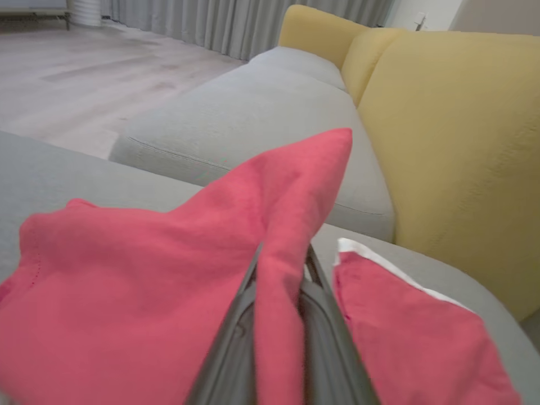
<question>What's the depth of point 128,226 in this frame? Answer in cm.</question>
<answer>approximately 12.7 centimetres</answer>
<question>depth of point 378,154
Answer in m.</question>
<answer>approximately 0.806 metres</answer>
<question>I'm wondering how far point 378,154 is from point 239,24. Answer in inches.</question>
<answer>approximately 120.1 inches</answer>
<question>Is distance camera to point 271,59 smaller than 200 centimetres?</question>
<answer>yes</answer>
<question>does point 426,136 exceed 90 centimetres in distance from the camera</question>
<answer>no</answer>
